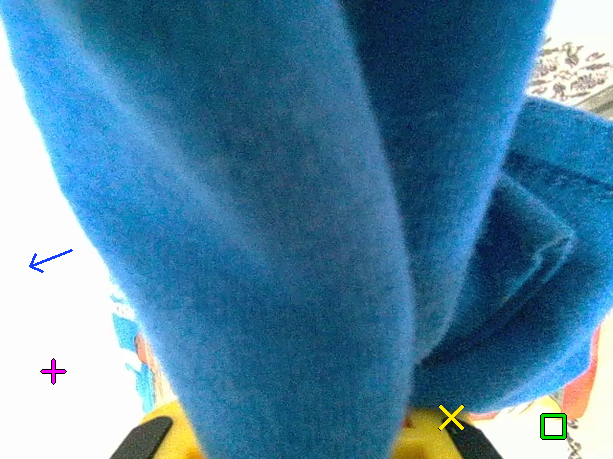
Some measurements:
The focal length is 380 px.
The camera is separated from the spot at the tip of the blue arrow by 263 mm.
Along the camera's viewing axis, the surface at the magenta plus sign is 256 mm out.
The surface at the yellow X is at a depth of 65 mm.
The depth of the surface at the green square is 371 mm.
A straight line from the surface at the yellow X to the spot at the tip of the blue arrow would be 297 mm long.
